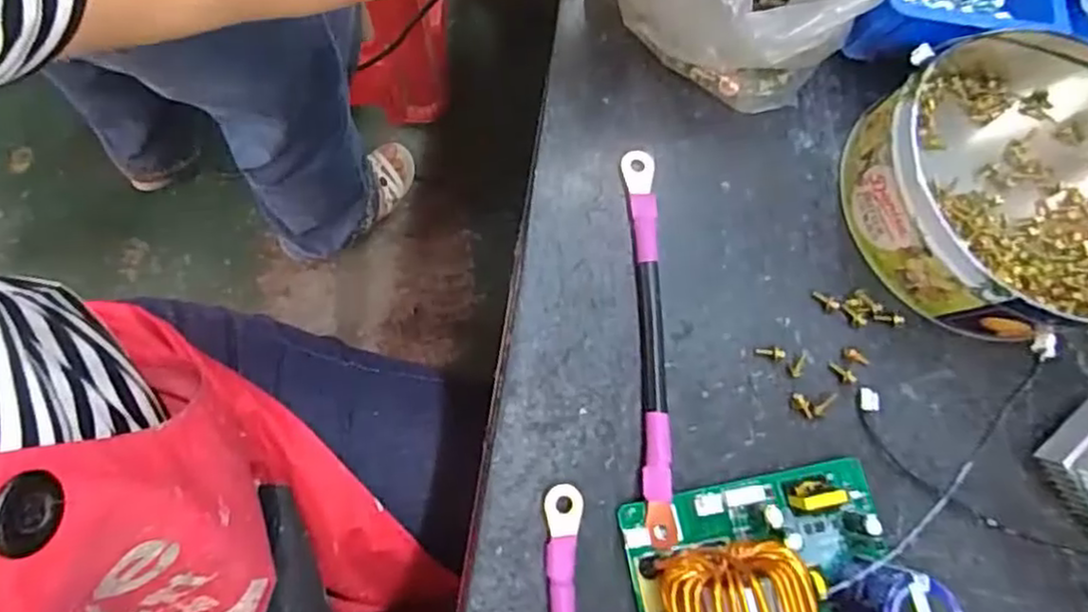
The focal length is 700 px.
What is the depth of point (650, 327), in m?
0.346
